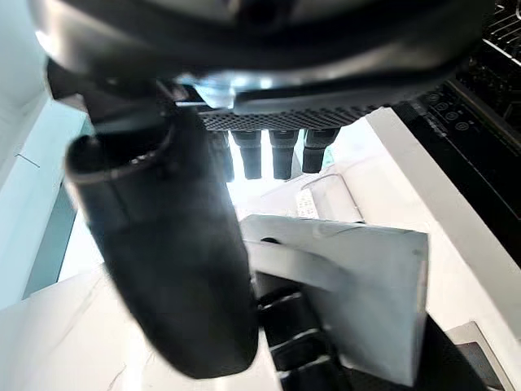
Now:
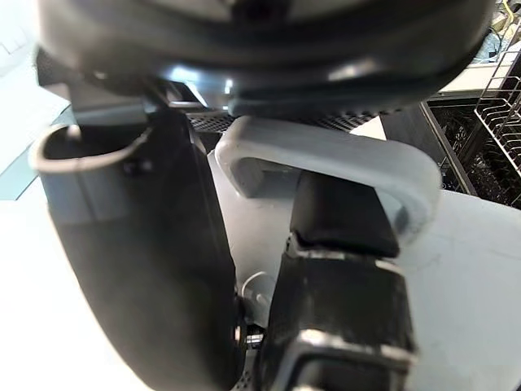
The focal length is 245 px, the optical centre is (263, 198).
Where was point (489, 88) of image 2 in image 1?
out of view
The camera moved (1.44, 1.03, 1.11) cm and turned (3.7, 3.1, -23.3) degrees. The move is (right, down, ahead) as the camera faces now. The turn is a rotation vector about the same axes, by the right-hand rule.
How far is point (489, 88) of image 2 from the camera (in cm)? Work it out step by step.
In image 1: out of view, so can't triangulate
Depth ≈ 54.9 cm
